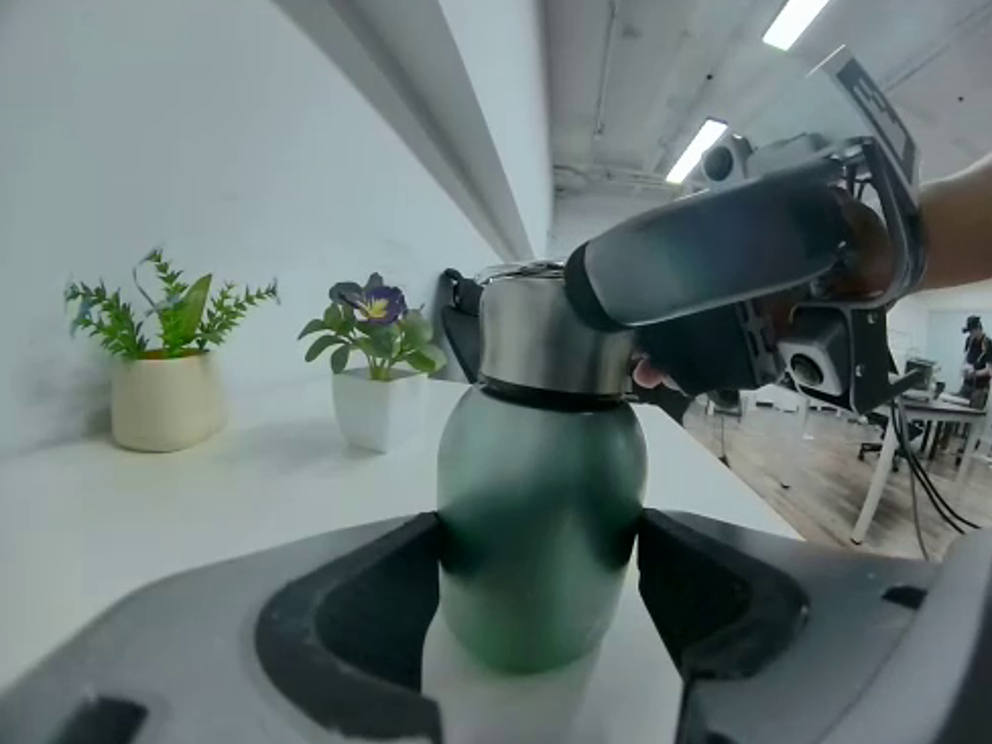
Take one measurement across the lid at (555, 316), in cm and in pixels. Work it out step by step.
Physical size ≈ 3.2 cm
Opposite edges: (555, 263), (555, 391)
Size in the image = 391 − 263 = 128 px
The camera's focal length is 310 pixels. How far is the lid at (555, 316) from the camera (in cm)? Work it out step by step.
Distance = focal length × physical size ÷ size in the image = 310 × 3.2 ÷ 128 = 7.8 cm
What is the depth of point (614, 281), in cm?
6.7
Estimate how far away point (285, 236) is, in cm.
38.6
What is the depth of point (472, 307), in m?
1.091
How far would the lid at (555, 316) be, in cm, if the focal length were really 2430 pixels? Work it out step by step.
Distance = focal length × physical size ÷ size in the image = 2430 × 3.2 ÷ 128 = 60.8 cm
